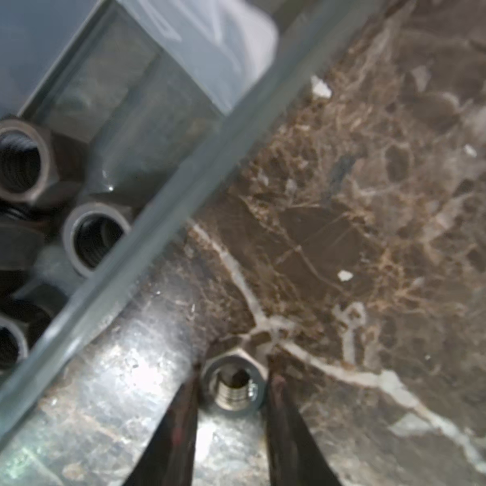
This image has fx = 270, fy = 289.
What's the left/right, up/down, in/out move that gets the jaws onto the silver nut seen at (232, 384), in centimetres?
Answer:
Right: 0.0 cm, up: 0.2 cm, forward: 0.3 cm.
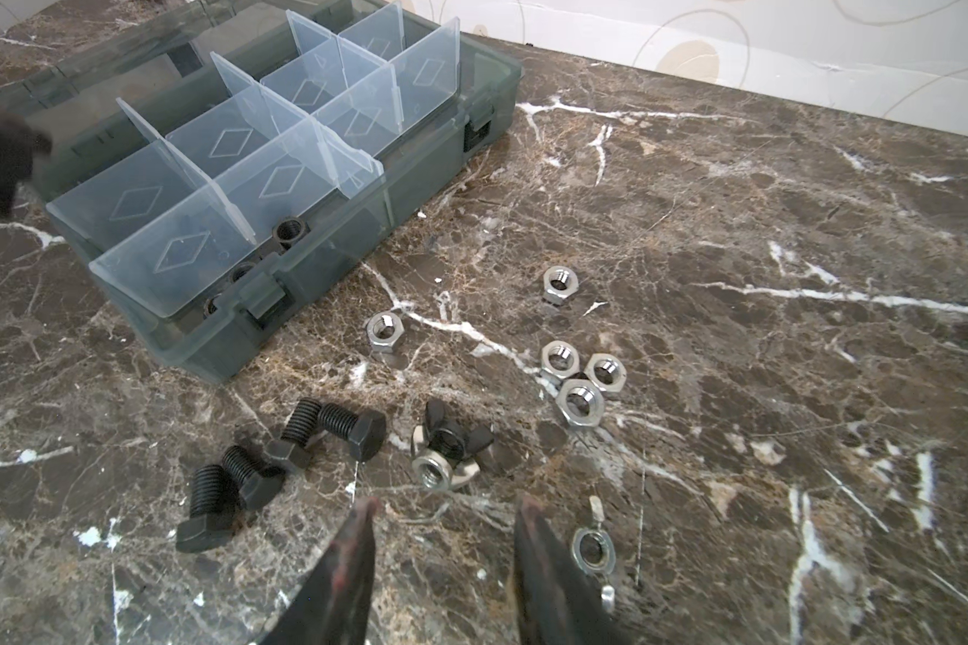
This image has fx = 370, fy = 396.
What's the left/right, up/down, in/out move that gets the jaws onto the cells seen at (237, 142)?
[A] right: 15.2 cm, up: 7.3 cm, forward: 23.0 cm [B] left: 15.2 cm, down: 7.3 cm, forward: 23.0 cm [C] left: 15.2 cm, up: 7.3 cm, forward: 23.0 cm [D] right: 15.2 cm, down: 7.3 cm, forward: 23.0 cm
Answer:
[C]
